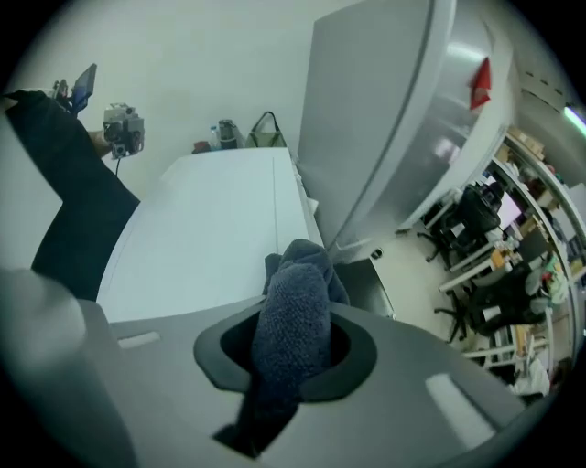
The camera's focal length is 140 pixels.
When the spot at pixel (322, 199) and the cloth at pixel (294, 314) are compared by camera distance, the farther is the spot at pixel (322, 199).
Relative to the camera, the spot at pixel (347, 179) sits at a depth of 42.9 cm.
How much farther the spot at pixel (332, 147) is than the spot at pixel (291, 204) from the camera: 25.9 cm.
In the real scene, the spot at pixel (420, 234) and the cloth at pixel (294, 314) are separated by 213.8 cm, point to point.
